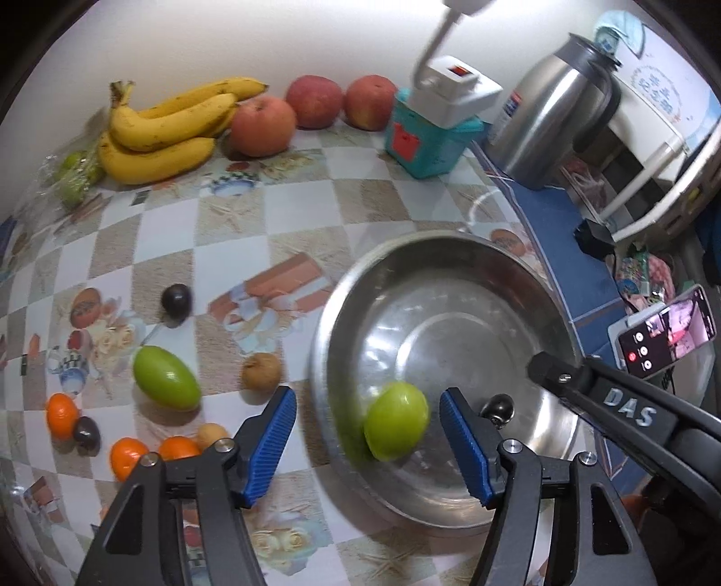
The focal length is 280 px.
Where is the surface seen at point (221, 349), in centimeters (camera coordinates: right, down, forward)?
(-10.4, 2.3, 18.1)

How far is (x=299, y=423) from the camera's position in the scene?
0.576 feet

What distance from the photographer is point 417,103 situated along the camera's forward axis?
19.0 cm

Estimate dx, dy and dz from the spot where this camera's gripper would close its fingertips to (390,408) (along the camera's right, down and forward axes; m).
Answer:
(0.015, 0.019, 0.029)

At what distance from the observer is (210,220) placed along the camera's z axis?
21.1cm

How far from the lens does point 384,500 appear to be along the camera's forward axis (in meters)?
0.139

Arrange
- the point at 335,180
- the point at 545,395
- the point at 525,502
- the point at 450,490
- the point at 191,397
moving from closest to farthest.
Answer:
the point at 525,502, the point at 191,397, the point at 450,490, the point at 545,395, the point at 335,180

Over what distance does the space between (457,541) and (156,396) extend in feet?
0.805

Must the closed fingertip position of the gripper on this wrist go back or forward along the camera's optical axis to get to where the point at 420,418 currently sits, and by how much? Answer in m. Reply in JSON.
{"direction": "forward", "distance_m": 0.029}

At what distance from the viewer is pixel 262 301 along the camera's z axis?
199 mm

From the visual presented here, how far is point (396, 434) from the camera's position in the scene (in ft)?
0.507

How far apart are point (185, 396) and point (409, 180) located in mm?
291

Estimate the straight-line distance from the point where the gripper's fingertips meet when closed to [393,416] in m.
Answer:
0.039

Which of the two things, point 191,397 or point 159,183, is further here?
point 159,183

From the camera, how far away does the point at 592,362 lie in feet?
0.234

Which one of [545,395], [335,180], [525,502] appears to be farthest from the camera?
[335,180]

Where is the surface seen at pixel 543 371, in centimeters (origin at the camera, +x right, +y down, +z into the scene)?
(10.1, 3.0, 13.1)

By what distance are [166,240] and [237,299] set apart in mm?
101

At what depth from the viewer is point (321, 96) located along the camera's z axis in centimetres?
24.3

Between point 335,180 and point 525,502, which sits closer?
point 525,502

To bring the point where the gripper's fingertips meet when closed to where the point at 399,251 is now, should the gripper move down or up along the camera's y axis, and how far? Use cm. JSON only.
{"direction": "up", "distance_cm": 8.4}

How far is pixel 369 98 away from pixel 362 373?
1.022 ft

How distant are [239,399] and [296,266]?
0.110m

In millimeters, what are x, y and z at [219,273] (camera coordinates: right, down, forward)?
(-117, -35, 198)

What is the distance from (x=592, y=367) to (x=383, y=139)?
0.342 meters

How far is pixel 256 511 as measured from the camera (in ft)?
0.475

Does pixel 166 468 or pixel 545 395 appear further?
pixel 545 395
